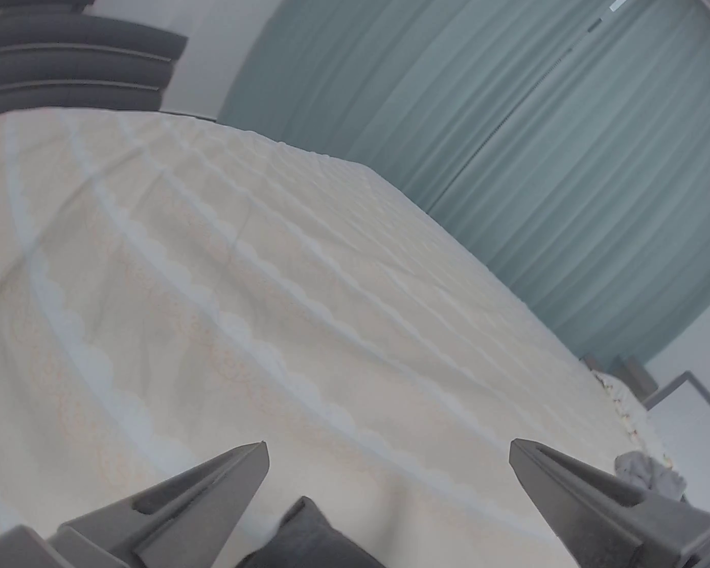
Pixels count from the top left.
<question>Please identify which of the spot at pixel (550, 544) and the spot at pixel (454, 106) is nearest the camera. Tell me briefly.</question>
<answer>The spot at pixel (550, 544), I think.</answer>
<question>Is the spot at pixel (484, 425) nearer to the point the photo was taken from than the spot at pixel (555, 145)? (Y/N)</question>
<answer>Y</answer>
<question>Relative to the camera, is the spot at pixel (335, 507) nearer than the spot at pixel (399, 298)? (Y/N)</question>
<answer>Y</answer>
<question>i need the depth for the spot at pixel (629, 378)
[meters] Tell me briefly.</question>
<answer>It's about 1.044 meters away.</answer>
